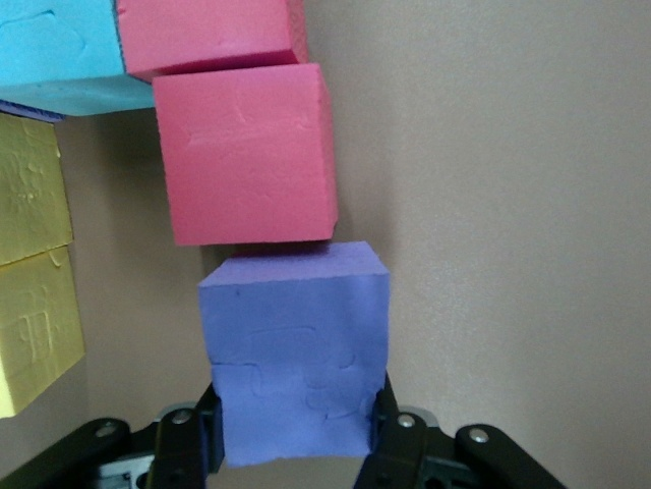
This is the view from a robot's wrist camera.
1. Scanning this image left to right, as in English, would you reach the light blue cube @ 62,65 before or after the centre?
before
2. Was the camera aimed too far left to have the light blue cube @ 62,65 centred?
no
3. Which of the light blue cube @ 62,65 or the purple block @ 297,321 has the larger y coordinate if y increases upward in the image?
the light blue cube
